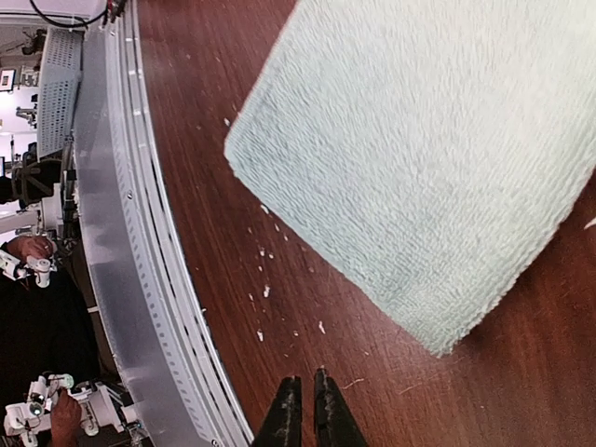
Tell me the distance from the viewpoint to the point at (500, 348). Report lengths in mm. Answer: 93
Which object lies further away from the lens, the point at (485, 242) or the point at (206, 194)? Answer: point at (206, 194)
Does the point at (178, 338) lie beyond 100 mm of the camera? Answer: Yes
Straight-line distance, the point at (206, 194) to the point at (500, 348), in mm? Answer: 190
